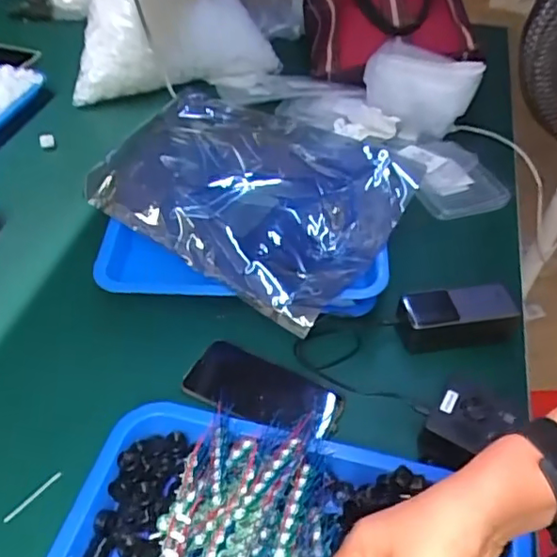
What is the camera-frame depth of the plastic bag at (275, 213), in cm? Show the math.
Edge pixels: (150, 118), (373, 260)
True size parallel to the image plane ~ 32.1 cm
Apparent size = sqrt((373 - 150)**2 + (260 - 118)**2) = 264 px
Focal length ~ 590 px
Depth = focal length * true size / apparent size = 590 * 32.1 / 264 = 71.7 cm
